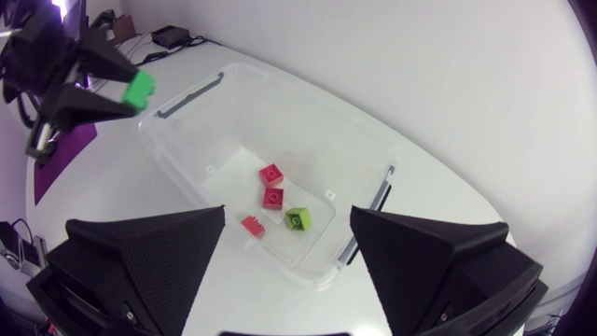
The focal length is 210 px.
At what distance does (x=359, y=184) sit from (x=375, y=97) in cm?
31.0

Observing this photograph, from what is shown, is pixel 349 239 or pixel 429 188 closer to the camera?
pixel 349 239

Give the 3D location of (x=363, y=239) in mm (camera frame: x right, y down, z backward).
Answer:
(33, 37, -87)

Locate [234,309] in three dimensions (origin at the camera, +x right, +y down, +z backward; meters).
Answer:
(-0.082, 0.226, -0.248)

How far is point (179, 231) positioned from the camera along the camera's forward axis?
0.061m

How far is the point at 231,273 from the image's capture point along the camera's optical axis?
283 millimetres

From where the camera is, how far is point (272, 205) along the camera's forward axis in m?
0.338

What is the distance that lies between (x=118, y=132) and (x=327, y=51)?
0.605m

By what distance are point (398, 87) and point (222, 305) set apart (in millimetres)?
558

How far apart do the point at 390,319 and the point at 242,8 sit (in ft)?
2.521

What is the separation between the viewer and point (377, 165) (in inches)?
9.59

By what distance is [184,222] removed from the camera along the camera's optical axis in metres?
0.065

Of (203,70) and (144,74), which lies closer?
(144,74)

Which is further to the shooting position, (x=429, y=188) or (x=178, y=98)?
(x=429, y=188)

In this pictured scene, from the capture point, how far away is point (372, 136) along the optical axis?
0.772 feet

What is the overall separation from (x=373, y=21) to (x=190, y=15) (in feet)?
2.699

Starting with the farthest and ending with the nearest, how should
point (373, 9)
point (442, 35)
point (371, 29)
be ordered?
point (371, 29) > point (373, 9) > point (442, 35)

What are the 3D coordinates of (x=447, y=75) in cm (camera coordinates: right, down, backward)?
(33.0, -17.3, -33.1)

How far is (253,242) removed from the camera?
0.152 m

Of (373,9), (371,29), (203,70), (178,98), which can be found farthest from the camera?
(203,70)

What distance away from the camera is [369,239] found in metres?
0.081

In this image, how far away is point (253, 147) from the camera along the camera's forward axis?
40.9cm

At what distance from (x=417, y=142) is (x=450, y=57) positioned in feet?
0.803
